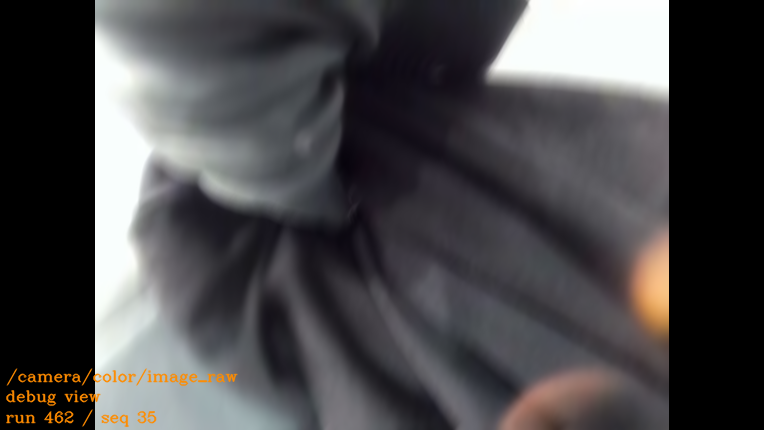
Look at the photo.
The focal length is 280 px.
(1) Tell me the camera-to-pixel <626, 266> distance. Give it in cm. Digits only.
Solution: 6.8
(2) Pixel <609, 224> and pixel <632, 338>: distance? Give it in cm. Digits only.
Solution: 2.6
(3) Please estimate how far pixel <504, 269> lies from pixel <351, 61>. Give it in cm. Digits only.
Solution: 6.1
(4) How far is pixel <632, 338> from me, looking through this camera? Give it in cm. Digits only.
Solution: 6.3
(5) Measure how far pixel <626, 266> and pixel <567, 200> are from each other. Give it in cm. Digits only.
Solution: 2.1
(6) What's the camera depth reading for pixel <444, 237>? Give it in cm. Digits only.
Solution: 7.5
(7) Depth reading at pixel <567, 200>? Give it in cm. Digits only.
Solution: 7.0
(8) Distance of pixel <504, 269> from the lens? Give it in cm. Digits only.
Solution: 7.1
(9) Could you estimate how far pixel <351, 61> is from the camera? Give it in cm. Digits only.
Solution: 6.5
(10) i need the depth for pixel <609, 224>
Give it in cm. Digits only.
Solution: 6.9
